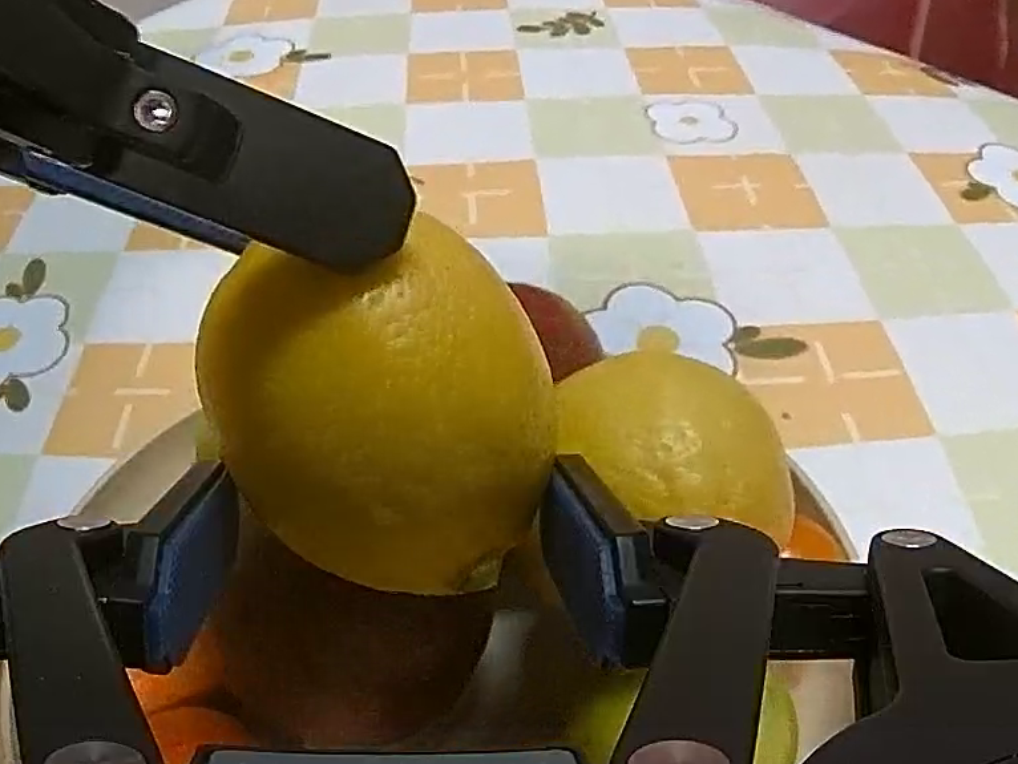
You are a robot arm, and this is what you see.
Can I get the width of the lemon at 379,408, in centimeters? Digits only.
4.5

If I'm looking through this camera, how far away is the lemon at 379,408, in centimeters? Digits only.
12.0

